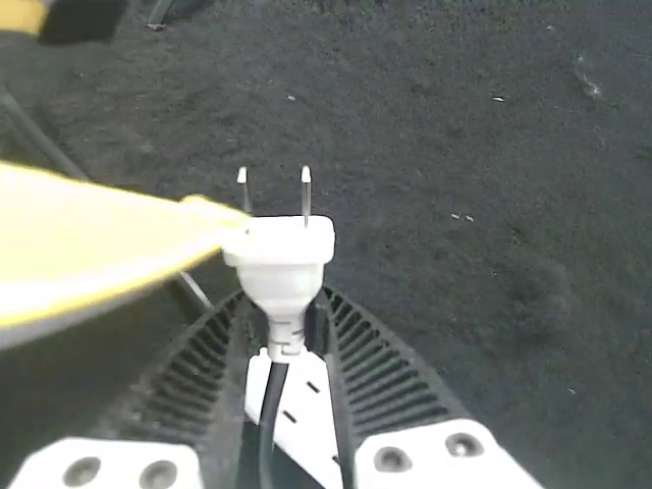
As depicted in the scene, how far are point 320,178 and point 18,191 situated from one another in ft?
0.447

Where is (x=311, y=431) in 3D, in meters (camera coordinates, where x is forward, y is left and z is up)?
(0.162, 0.003, -0.067)

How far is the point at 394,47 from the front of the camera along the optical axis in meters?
0.211

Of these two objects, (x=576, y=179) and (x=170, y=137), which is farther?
(x=576, y=179)

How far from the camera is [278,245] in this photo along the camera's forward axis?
0.336 ft

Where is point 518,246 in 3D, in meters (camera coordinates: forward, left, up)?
(0.205, -0.087, -0.003)

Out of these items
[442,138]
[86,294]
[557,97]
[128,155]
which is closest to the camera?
[86,294]

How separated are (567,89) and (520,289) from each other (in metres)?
0.107

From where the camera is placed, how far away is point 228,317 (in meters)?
0.111

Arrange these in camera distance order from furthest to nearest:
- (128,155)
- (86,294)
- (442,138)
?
(442,138), (128,155), (86,294)

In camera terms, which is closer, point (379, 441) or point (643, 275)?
point (379, 441)

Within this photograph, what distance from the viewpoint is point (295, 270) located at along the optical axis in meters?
0.106

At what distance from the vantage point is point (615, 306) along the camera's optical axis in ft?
0.687

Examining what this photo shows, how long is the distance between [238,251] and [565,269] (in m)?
0.166

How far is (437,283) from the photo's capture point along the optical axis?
0.192m

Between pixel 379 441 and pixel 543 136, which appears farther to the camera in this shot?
pixel 543 136

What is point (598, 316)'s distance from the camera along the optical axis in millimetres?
206

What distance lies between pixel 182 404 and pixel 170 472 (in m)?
0.016

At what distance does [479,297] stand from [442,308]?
0.70 inches

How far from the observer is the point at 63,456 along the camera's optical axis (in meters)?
0.070

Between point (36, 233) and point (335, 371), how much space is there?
2.40 inches

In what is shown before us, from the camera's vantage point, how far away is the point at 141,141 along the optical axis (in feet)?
0.582

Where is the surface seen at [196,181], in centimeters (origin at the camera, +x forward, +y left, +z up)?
(17.9, 4.8, 2.2)
